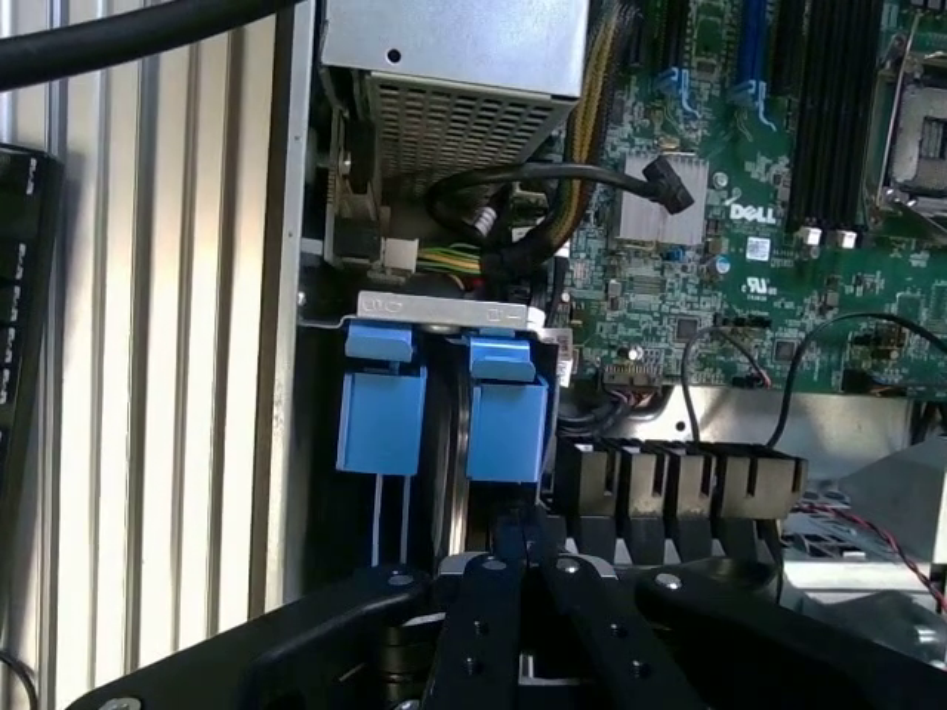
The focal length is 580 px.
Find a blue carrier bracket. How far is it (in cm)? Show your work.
Location: (382, 398)
Opposite edges: (377, 474), (389, 324)
Size in pixels = √((389 − 377)² + (474 − 324)²) = 150 px
Actual size ≈ 4.0 cm
Distance from the camera = focal length × actual size / size in pixels = 580 × 4.0 / 150 = 15.5 cm
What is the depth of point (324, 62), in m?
0.13
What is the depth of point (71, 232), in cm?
28.4
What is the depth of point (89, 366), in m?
0.29
